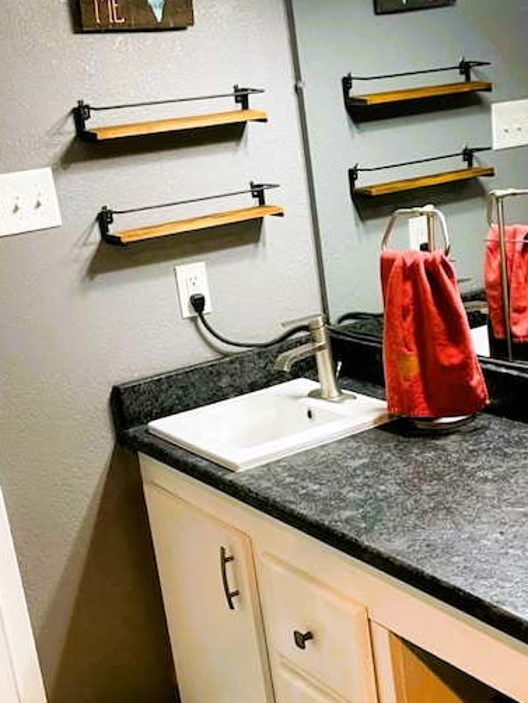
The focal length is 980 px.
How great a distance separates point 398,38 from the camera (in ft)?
7.01

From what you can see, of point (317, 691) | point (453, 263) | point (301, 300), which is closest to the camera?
point (317, 691)

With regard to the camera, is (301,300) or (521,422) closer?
(521,422)

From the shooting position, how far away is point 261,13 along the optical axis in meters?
2.17

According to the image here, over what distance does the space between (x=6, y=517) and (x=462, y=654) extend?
1.10 meters

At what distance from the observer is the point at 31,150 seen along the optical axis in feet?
6.52

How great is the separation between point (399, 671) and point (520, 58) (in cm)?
112

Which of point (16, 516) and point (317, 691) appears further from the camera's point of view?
point (16, 516)

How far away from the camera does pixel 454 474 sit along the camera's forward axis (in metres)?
1.62

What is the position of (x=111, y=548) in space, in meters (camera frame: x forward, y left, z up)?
(2.19, 0.34, -0.44)

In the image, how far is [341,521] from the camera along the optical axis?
150 cm

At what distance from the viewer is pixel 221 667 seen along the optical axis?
1.99 meters

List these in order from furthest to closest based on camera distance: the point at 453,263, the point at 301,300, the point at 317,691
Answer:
the point at 301,300
the point at 453,263
the point at 317,691

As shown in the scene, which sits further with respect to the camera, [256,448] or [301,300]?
[301,300]

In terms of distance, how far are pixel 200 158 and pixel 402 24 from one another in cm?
52

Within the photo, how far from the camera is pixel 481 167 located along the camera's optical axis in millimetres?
1994

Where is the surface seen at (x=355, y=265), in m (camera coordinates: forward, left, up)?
(2.29, -0.21, 0.20)

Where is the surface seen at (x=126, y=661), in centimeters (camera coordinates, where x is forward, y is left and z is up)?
(223, 31, -71)

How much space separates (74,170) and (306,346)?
59 cm

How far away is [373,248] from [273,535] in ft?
2.75

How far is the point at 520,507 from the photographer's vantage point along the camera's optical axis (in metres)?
1.44

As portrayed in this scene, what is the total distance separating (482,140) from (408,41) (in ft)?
1.00

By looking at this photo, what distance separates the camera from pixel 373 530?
1.45 m
